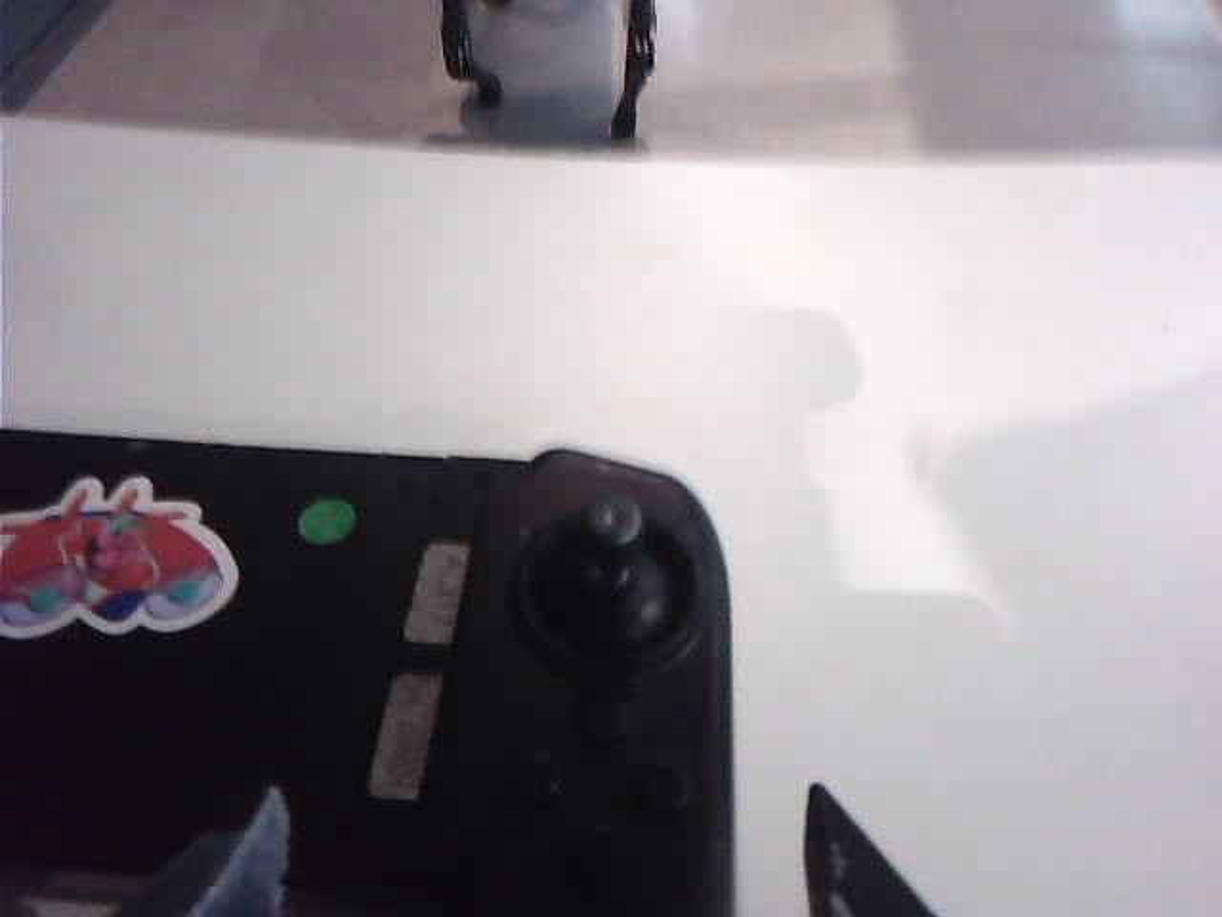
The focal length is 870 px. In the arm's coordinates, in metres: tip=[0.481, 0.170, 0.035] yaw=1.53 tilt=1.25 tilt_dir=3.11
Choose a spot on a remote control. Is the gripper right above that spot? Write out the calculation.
Remote control: at (440, 669)
Where the gripper would land: (557, 868)
Gap right in the image ≈ -0.021 m
Gap up in the image ≈ 0.031 m
Image right, in the arm's axes = (cos(yaw), sin(yaw)) = (cos(1.53), sin(1.53)) = (0.041, 0.999)
Image up, in the arm's axes = (-sin(yaw), cos(yaw)) = (-0.999, 0.041)
Move = gap right × image right + gap up × image up = -0.021 × (0.041, 0.999) + 0.031 × (-0.999, 0.041) = (-0.032, -0.020) m
Target = tip + move = (0.481, 0.170) + (-0.032, -0.020) = (0.449, 0.150) m
Distance to move = √((-0.032)² + (-0.020)²) = 0.038 m
Lined up (within 0.02 m)? 0.038 ≥ 0.02, so no
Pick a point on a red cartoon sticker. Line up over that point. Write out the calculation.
Red cartoon sticker: at (105, 553)
Where the gripper would land: (557, 868)
Gap right in the image ≈ -0.084 m
Gap up in the image ≈ 0.052 m
Image right, in the arm's axes = (cos(yaw), sin(yaw)) = (cos(1.53), sin(1.53)) = (0.041, 0.999)
Image up, in the arm's axes = (-sin(yaw), cos(yaw)) = (-0.999, 0.041)
Move = gap right × image right + gap up × image up = -0.084 × (0.041, 0.999) + 0.052 × (-0.999, 0.041) = (-0.055, -0.082) m
Target = tip + move = (0.481, 0.170) + (-0.055, -0.082) = (0.426, 0.088) m
Distance to move = √((-0.055)² + (-0.082)²) = 0.099 m
Lined up already (within 0.02 m)? 0.099 ≥ 0.02, so no
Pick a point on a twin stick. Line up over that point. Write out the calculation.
Twin stick: at (613, 520)
Where the gripper would land: (557, 868)
Gap right in the image ≈ 0.006 m
Gap up in the image ≈ 0.052 m
Image right, in the arm's axes = (cos(yaw), sin(yaw)) = (cos(1.53), sin(1.53)) = (0.041, 0.999)
Image up, in the arm's axes = (-sin(yaw), cos(yaw)) = (-0.999, 0.041)
Move = gap right × image right + gap up × image up = 0.006 × (0.041, 0.999) + 0.052 × (-0.999, 0.041) = (-0.052, 0.008) m
Target = tip + move = (0.481, 0.170) + (-0.052, 0.008) = (0.429, 0.178) m
Distance to move = √((-0.052)² + 0.008²) = 0.053 m
Lined up already (within 0.02 m)? 0.053 ≥ 0.02, so no
